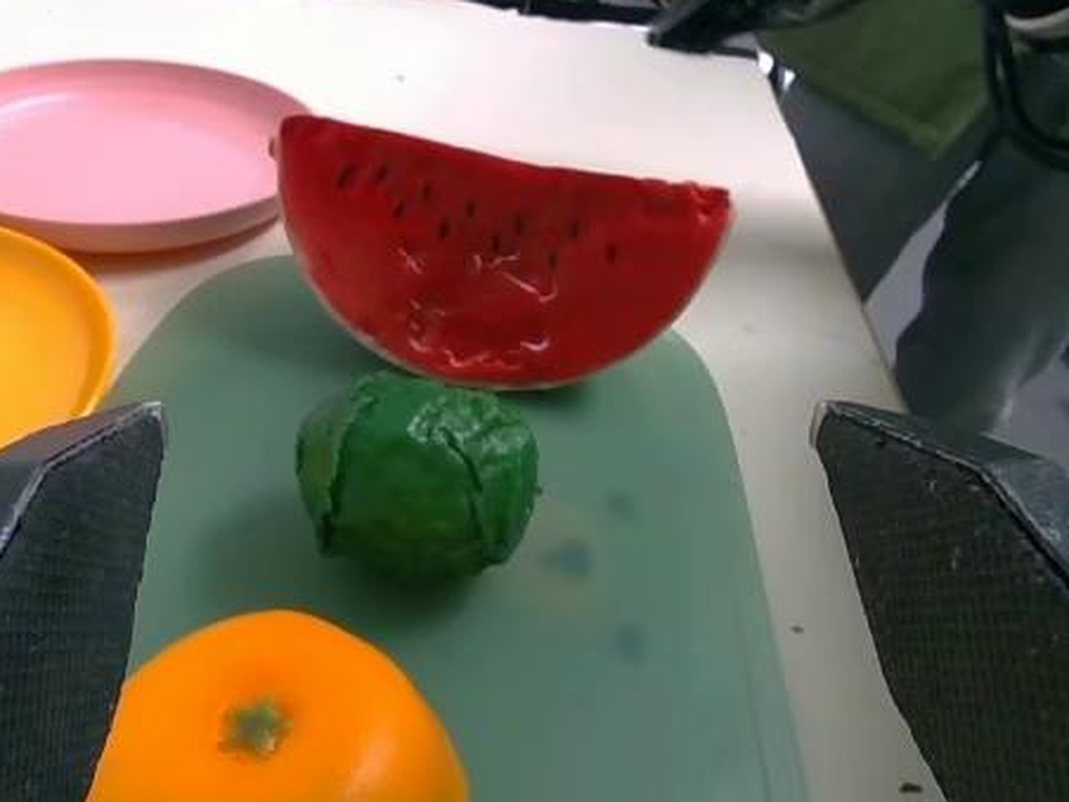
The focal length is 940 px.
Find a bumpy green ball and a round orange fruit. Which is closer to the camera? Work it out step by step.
Bumpy green ball: at (415, 467), depth ≈ 22.9 cm
Round orange fruit: at (277, 774), depth ≈ 15.3 cm
Compare the depths: 15.3 < 22.9
Answer: round orange fruit
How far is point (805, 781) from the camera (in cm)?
22.2
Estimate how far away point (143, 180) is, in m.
0.444
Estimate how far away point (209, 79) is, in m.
0.528
